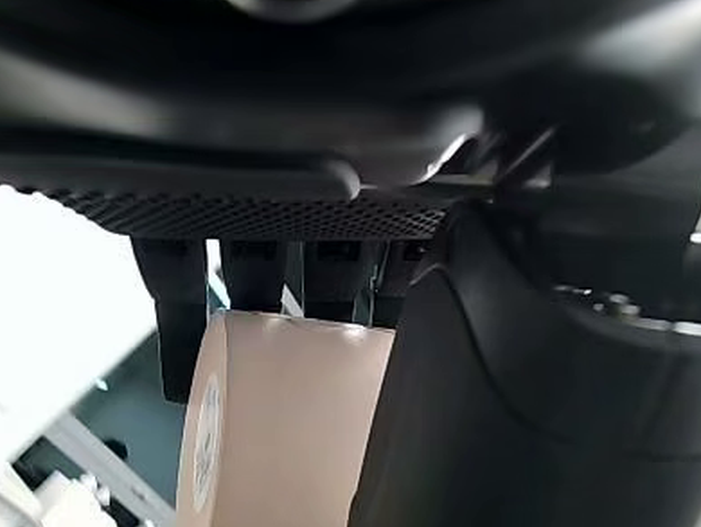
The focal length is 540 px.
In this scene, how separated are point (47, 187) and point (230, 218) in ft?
0.113

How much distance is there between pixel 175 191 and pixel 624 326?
0.052 m

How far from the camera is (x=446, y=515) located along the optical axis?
6.4 centimetres

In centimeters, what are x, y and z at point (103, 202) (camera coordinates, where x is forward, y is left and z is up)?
(8.4, 3.8, 0.9)

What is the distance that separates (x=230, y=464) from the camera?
11.5 cm

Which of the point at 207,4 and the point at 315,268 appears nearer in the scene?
the point at 207,4

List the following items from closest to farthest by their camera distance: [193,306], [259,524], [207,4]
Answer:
[207,4]
[259,524]
[193,306]

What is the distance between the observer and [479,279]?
62 millimetres

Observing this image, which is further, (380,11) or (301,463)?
(301,463)

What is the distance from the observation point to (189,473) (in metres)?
0.141

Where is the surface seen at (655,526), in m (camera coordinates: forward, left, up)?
(0.059, -0.033, -0.028)

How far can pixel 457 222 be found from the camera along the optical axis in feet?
0.220

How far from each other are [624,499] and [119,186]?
0.067 meters

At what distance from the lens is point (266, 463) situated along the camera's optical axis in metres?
0.117

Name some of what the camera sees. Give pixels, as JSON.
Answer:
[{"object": "cup", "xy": [268, 454]}]

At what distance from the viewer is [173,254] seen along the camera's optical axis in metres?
0.126

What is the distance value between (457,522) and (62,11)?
2.59 inches

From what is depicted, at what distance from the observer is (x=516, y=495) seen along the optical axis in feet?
0.196
